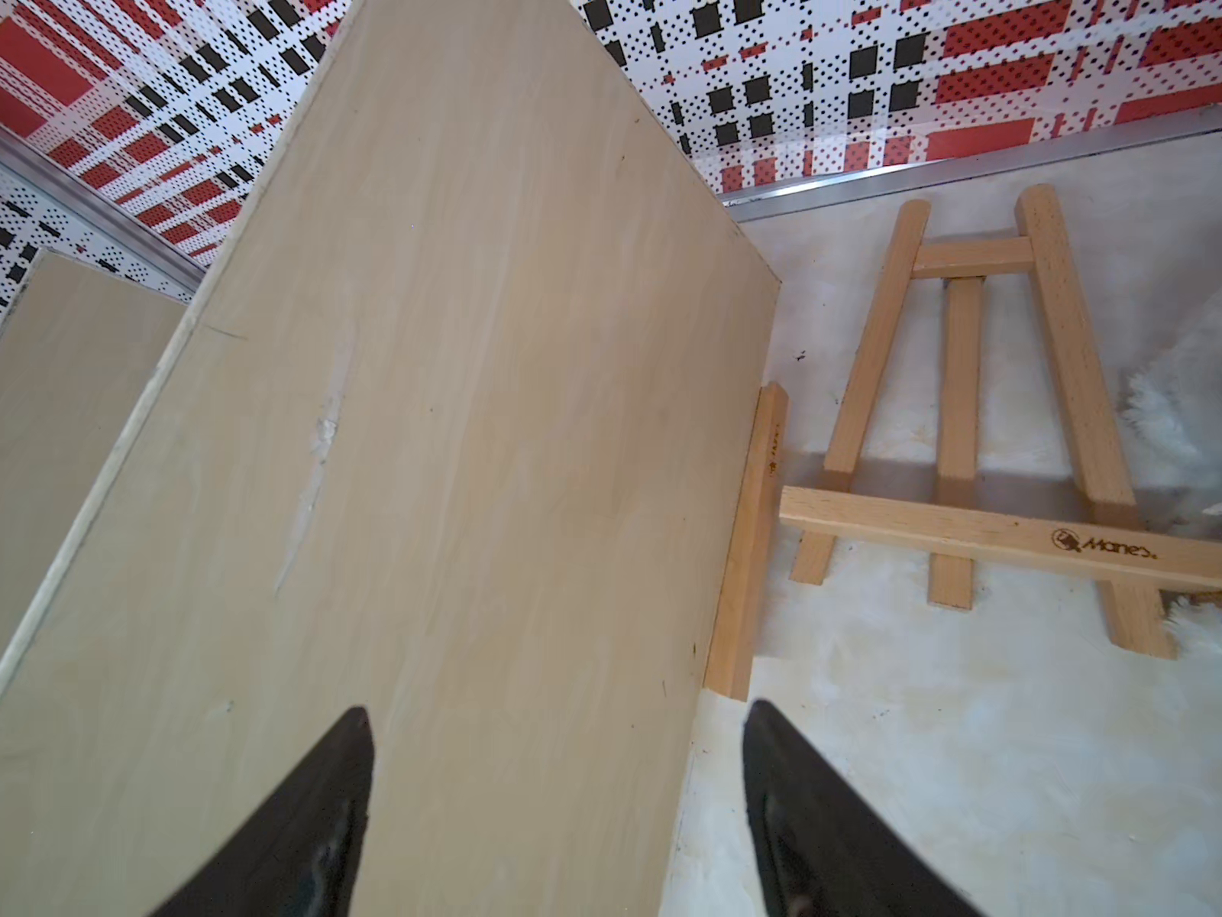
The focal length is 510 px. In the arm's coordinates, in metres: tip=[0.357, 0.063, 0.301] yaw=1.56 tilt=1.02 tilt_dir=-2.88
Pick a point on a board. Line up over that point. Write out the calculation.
Board: pixel (417, 513)
Going straight down, the gripper lands at: (735, 750)
Gap right in the image ≈ -0.077 m
Gap up in the image ≈ 0.073 m
Image right, in the arm's axes = (cos(yaw), sin(yaw)) = (cos(1.56), sin(1.56)) = (0.011, 1.000)
Image up, in the arm's axes = (-sin(yaw), cos(yaw)) = (-1.000, 0.011)
Move = gap right × image right + gap up × image up = -0.077 × (0.011, 1.000) + 0.073 × (-1.000, 0.011) = (-0.074, -0.076) m
Target = tip + move = (0.357, 0.063) + (-0.074, -0.076) = (0.283, -0.013) m
Distance to move = √((-0.074)² + (-0.076)²) = 0.106 m
Lined up to begin with (within 0.02 m)? 0.106 ≥ 0.02, so no
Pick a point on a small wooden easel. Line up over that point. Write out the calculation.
Small wooden easel: pixel (1135, 562)
Going straight down, the gripper lands at: (735, 750)
Gap right in the image ≈ 0.205 m
Gap up in the image ≈ 0.075 m
Image right, in the arm's axes = (cos(yaw), sin(yaw)) = (cos(1.56), sin(1.56)) = (0.011, 1.000)
Image up, in the arm's axes = (-sin(yaw), cos(yaw)) = (-1.000, 0.011)
Move = gap right × image right + gap up × image up = 0.205 × (0.011, 1.000) + 0.075 × (-1.000, 0.011) = (-0.073, 0.206) m
Target = tip + move = (0.357, 0.063) + (-0.073, 0.206) = (0.284, 0.269) m
Distance to move = √((-0.073)² + 0.206²) = 0.219 m
Lined up to begin with (within 0.02 m)? 0.219 ≥ 0.02, so no
